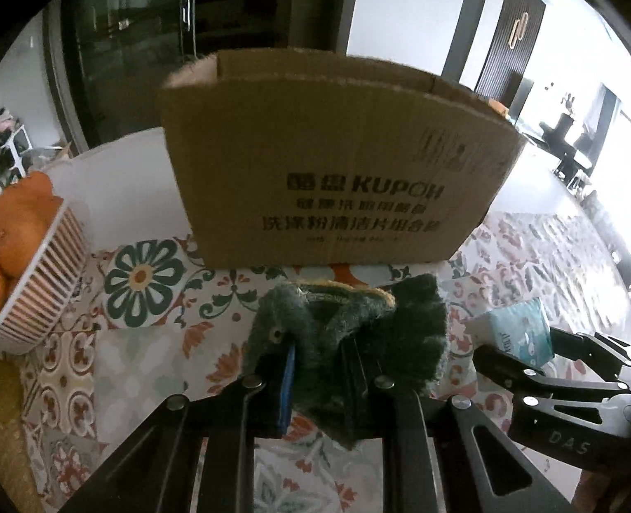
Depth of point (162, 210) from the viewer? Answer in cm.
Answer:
About 24.6 cm.
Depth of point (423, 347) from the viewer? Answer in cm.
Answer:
About 10.2 cm.
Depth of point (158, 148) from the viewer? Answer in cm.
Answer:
About 32.6 cm.
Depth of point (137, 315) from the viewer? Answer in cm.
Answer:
About 17.5 cm.
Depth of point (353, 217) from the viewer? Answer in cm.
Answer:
About 17.2 cm.
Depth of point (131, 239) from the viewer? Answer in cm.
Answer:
About 21.9 cm.
